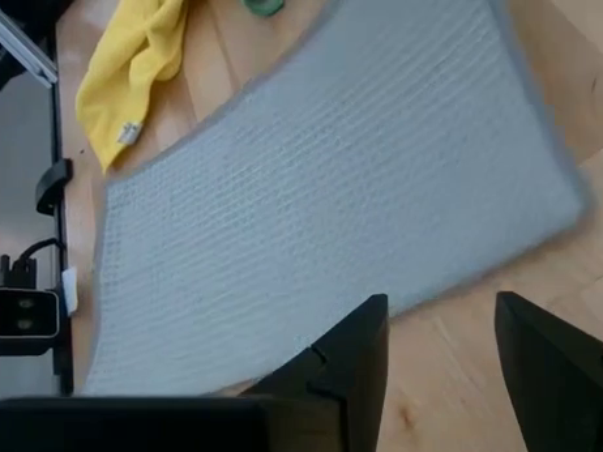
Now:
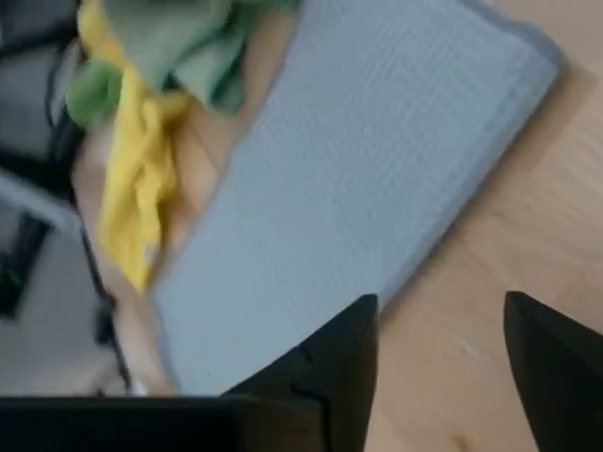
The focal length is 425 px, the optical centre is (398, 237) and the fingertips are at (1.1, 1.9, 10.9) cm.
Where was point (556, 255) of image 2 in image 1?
[559, 265]
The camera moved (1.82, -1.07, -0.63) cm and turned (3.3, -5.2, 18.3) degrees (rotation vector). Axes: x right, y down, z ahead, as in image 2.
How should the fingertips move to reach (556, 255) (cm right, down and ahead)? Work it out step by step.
In image 1: (559, 265)
Lens distortion: small
Without the rotation = (559, 265) rotated by (-3.3, 5.2, -18.3) degrees = (609, 230)
Shift in x = 609 - 556 = 53 px
Pixels from centre = 609 - 398 = 211 px
Depth = (focal length * move right - pixels from centre * move ahead) / shift = (425 * 1.82 - 211 * (-0.63)) / 53 = (773.5 - (-132.93)) / 53 = 906.43 / 53 = 17.1 cm
Right of the camera = (x - centre x) * depth / focal length = (556 - 398) * 17.1 / 425 = 6.4 cm
Down from the camera = (y - centre y) * depth / focal length = (255 - 237) * 17.1 / 425 = 0.7 cm
Offset = (right, down, depth) - fingertips = (6.4, 0.7, 17.1) - (1.1, 1.9, 10.9) = (5.3, -1.2, 6.2) cm
Between the fingers? no
